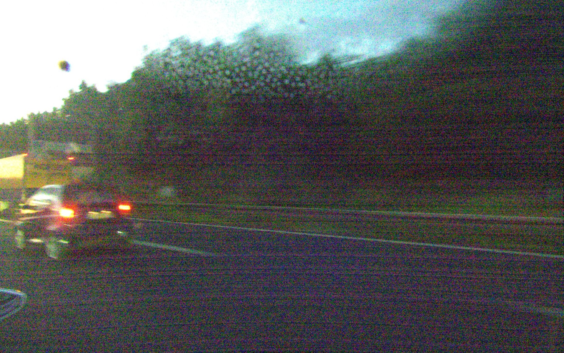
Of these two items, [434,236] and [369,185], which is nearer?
[434,236]

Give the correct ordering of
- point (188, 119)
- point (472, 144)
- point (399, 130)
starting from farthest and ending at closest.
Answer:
1. point (188, 119)
2. point (399, 130)
3. point (472, 144)

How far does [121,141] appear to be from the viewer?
26.5 metres

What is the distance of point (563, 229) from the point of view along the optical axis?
20.8 ft

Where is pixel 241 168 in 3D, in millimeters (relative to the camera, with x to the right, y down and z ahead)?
(-2990, -919, 20797)

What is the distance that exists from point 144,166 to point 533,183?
28.9m

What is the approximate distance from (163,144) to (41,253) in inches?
961

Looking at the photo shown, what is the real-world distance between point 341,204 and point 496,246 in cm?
670

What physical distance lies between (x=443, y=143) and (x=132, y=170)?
2717 cm

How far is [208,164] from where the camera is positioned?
23.5 metres

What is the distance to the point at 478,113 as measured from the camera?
11.5 meters

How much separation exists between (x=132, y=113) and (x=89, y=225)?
74.7 feet

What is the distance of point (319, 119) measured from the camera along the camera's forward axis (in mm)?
16702

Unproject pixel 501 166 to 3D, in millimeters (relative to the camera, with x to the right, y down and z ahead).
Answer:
(8899, -615, 11729)

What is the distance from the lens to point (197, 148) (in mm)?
22738

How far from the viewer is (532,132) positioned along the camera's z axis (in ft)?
37.0

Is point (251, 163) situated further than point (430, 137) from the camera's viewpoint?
Yes

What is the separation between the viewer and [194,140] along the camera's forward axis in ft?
83.4

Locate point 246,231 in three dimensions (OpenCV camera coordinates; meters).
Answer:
(-1.19, 1.56, 9.46)

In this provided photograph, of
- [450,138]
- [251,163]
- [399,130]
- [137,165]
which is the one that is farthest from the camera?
[137,165]

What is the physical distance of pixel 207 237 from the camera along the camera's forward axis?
8.18 meters

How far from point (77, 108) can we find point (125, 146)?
1470 centimetres

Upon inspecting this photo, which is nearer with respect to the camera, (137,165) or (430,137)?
(430,137)
